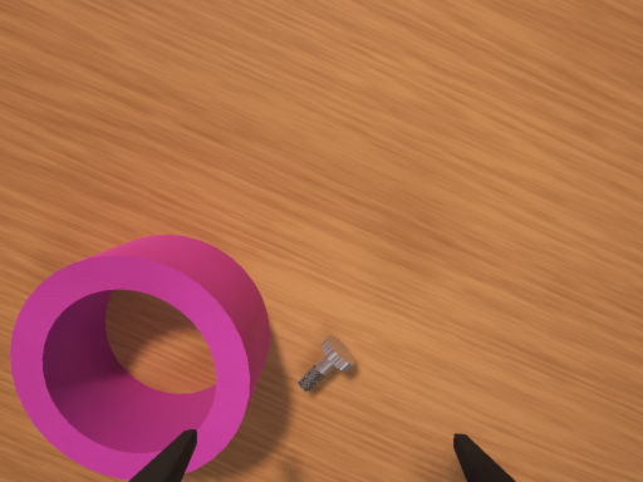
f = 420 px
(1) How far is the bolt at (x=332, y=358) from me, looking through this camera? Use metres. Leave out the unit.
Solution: 0.204
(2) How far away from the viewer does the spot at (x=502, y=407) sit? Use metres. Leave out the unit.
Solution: 0.224
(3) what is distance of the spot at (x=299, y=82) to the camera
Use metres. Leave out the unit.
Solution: 0.197
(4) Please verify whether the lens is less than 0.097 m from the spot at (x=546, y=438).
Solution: No.
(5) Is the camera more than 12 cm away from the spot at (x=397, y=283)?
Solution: Yes.
